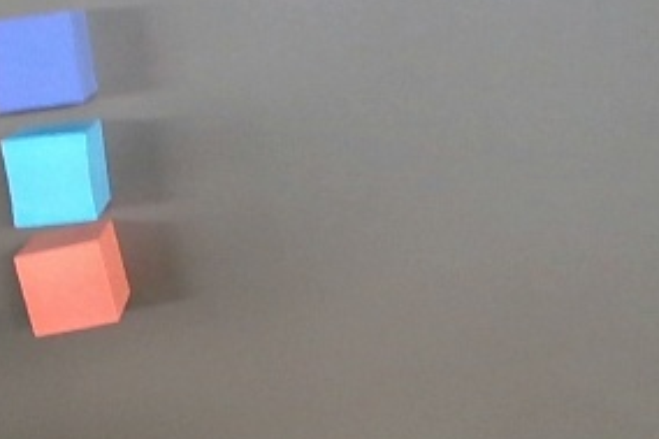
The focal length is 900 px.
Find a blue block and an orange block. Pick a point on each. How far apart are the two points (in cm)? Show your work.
Blue block: at (38, 56), depth ≈ 59.3 cm
Orange block: at (70, 268), depth ≈ 62.6 cm
Offset across the image ≈ 14.4 cm
Depth offset = 62.6 − 59.3 = 3.3 cm
Total distance = √(offset across the image² + depth offset²) = √(14.4² + 3.3²) = 14.8 cm
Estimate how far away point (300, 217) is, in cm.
67.8
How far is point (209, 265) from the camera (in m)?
0.690
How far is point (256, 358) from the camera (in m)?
0.706
